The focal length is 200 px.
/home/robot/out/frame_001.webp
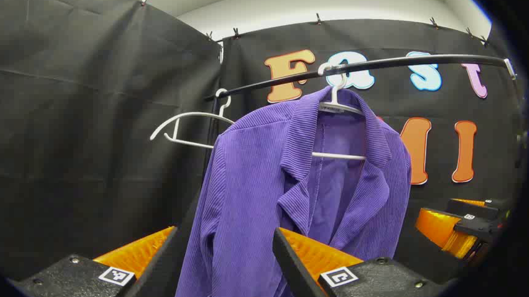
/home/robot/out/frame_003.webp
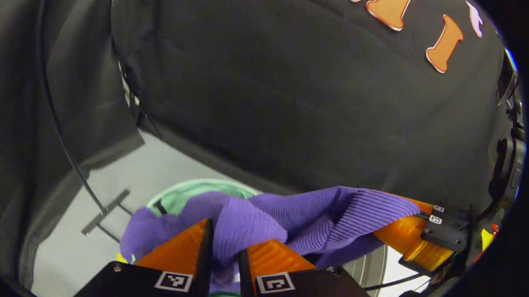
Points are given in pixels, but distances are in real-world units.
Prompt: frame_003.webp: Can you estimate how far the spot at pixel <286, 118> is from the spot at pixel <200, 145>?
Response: 0.46 m

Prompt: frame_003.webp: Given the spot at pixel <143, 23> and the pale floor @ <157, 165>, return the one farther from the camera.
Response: the pale floor @ <157, 165>

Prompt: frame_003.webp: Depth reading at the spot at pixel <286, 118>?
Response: 0.75 m

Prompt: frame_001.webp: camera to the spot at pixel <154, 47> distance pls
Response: 0.72 m

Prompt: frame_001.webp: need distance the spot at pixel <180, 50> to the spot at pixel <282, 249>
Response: 1.10 m

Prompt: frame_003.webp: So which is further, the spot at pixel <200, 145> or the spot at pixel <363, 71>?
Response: the spot at pixel <200, 145>

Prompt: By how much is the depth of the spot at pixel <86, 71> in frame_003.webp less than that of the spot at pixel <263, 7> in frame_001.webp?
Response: 1.21 m

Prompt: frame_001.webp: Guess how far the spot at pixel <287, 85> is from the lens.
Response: 0.92 m

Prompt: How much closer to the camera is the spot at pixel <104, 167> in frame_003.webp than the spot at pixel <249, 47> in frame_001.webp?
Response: 0.34 m

